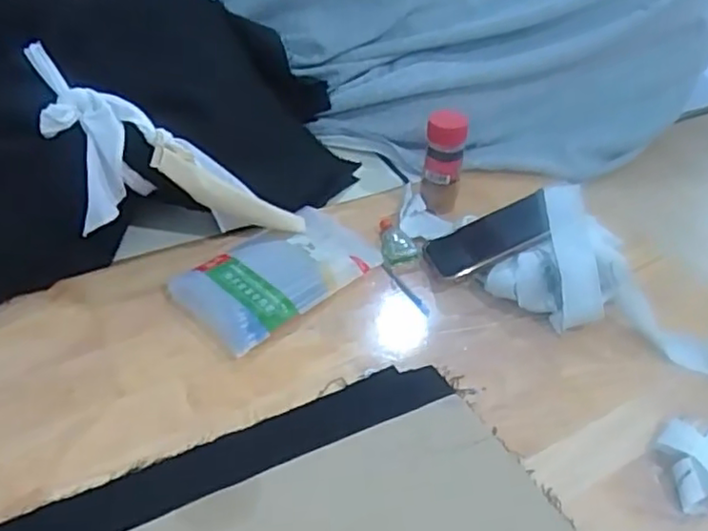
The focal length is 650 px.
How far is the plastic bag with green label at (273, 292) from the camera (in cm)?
60.3
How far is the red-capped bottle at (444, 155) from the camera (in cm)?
68.2
